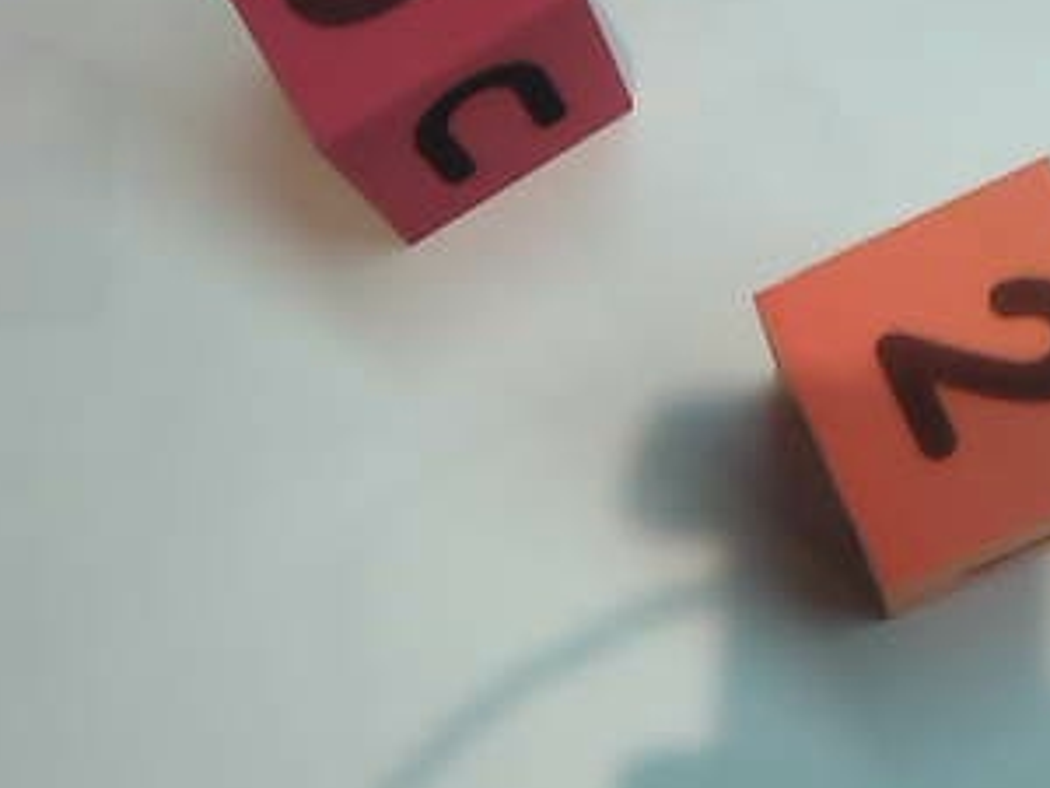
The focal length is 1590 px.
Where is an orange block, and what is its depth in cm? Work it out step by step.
Location: (967, 372)
Opposite edges: (905, 225), (1045, 535)
Apparent size = sqrt((1045 - 905)^2 + (535 - 225)^2) = 340 px
True size: about 5.2 cm
Distance = focal length * true size / apparent size = 1590 * 5.2 / 340 = 24.3 cm
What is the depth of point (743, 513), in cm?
29.1
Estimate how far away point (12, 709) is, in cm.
29.9
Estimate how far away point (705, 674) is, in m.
0.287
